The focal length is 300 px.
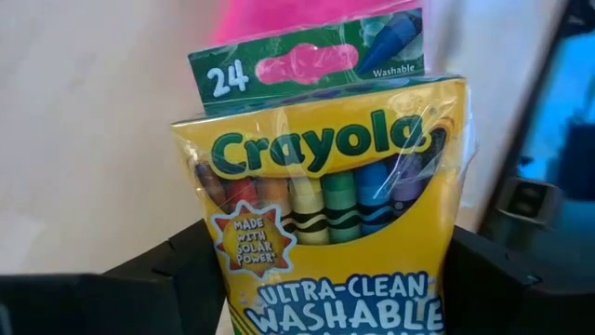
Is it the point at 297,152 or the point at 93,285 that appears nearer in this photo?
the point at 93,285

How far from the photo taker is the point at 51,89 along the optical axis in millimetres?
184

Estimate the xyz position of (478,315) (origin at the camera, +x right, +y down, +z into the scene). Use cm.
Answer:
(4.3, 3.5, 7.2)

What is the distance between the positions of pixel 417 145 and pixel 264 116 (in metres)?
0.037

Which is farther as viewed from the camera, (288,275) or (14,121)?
(14,121)

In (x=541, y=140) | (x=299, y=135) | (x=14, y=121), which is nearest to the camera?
(x=299, y=135)

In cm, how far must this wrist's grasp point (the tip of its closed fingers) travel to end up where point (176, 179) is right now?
14.6

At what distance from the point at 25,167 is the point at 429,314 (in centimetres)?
23.1

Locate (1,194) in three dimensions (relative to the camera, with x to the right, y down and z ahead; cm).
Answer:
(-17.9, 1.5, 17.9)

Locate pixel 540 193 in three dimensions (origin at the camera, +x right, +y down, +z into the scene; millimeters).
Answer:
(251, 23, 311)

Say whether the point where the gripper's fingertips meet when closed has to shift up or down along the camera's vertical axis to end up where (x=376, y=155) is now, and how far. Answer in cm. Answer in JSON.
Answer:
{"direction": "up", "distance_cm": 2.3}

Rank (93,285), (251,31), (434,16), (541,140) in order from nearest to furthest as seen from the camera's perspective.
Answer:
(93,285)
(251,31)
(434,16)
(541,140)

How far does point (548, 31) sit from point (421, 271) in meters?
0.445

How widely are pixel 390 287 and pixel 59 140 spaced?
212mm

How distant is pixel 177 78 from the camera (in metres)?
0.211

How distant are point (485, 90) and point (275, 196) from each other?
346 mm

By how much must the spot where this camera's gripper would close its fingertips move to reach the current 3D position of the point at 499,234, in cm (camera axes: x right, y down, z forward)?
(21.5, 5.2, 22.6)

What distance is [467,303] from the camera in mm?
76

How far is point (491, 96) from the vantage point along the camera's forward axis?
0.336 meters

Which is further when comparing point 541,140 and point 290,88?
point 541,140

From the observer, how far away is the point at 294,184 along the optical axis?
0.241 feet

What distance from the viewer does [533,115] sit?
0.360 m

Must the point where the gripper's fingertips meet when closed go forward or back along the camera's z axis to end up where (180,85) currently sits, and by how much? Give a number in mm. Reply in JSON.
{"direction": "forward", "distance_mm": 103}

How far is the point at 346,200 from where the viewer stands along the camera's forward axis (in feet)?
0.240

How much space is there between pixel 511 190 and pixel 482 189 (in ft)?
0.095

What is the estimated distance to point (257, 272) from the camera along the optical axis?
8.1 centimetres

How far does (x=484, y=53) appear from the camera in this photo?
1.069 feet
